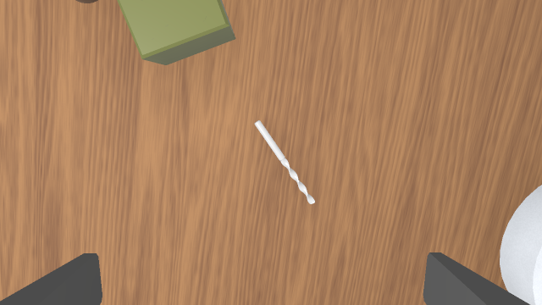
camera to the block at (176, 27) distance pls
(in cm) 13.1 cm
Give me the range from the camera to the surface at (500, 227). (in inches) 7.5 in
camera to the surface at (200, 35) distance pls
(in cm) 13.3 cm
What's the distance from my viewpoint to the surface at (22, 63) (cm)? 16.7 cm
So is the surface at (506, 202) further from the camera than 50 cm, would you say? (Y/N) N
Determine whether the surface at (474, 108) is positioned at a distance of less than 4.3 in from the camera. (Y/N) N
